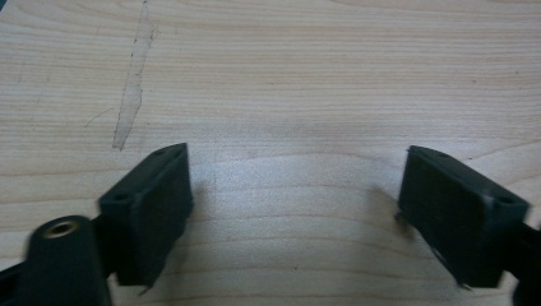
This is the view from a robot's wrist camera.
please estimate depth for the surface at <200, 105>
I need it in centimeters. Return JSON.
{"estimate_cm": 16.5}

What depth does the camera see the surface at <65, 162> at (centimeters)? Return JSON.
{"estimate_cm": 14.8}

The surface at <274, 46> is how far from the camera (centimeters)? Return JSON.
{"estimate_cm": 18.7}

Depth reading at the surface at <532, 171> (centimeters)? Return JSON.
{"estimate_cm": 15.0}

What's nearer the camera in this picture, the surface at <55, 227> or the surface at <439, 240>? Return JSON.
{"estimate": "surface at <55, 227>"}

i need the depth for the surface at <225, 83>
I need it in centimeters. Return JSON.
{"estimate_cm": 17.2}

